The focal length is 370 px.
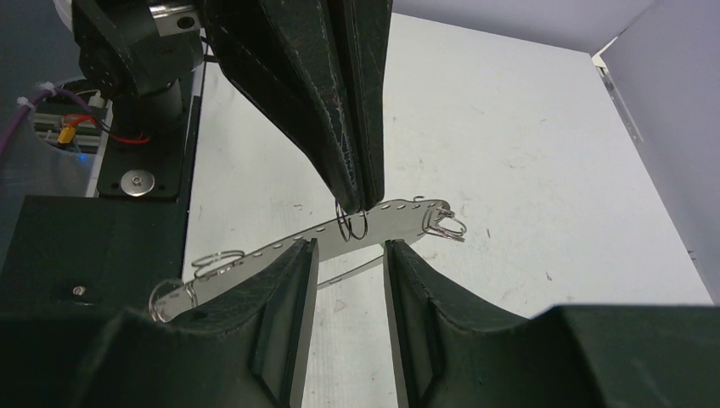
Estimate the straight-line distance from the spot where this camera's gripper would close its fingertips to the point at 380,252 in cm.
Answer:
26.1

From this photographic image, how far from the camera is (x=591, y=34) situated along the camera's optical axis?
0.729 meters

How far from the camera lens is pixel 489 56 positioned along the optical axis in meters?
0.638

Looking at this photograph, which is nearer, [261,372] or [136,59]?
[261,372]

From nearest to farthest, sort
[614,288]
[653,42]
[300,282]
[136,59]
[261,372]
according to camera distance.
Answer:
[261,372]
[300,282]
[136,59]
[614,288]
[653,42]

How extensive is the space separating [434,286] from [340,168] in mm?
47

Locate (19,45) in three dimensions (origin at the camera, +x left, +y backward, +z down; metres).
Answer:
(0.362, -0.390, -0.169)

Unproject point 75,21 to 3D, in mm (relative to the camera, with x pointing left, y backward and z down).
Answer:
(208, -269, -134)

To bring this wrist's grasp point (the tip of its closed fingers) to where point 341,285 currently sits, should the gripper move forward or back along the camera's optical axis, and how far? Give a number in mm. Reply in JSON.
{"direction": "forward", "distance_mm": 227}

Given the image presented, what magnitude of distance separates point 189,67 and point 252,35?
23.9cm

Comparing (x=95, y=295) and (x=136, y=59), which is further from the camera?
(x=95, y=295)

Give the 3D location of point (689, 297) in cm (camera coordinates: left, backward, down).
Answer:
(-47.0, -51.5, 13.4)

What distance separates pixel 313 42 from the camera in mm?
98

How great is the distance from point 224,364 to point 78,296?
1.098ft

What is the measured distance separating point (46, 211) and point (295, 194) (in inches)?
8.90

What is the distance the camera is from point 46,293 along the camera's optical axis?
29.7 centimetres

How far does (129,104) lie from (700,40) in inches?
32.88

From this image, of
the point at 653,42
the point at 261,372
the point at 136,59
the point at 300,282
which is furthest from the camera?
the point at 653,42

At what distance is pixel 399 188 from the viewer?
45.3cm

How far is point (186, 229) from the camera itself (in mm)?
356

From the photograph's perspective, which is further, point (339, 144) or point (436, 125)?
point (436, 125)

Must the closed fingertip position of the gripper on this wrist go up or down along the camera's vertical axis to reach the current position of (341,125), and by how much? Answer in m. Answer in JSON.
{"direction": "up", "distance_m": 0.042}

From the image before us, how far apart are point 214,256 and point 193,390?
12.78 inches

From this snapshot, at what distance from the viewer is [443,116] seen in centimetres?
53.3

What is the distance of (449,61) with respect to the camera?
1.962 ft

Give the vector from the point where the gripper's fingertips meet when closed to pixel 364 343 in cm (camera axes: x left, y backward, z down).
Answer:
(-1.0, -20.7, 11.7)

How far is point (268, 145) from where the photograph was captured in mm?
425
